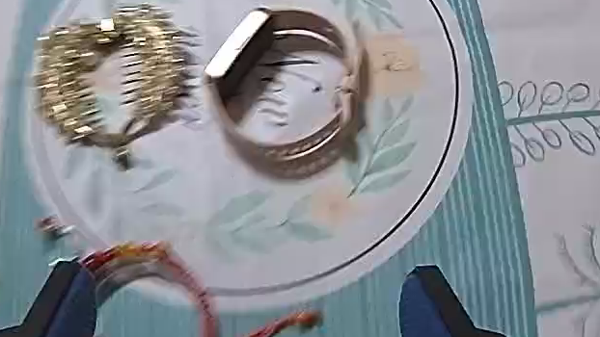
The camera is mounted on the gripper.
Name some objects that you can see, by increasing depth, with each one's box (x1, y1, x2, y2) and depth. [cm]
- rose gold smartwatch: [204, 9, 366, 176]; 25.6 cm
- gold beaded scrunchie: [34, 5, 188, 167]; 27.8 cm

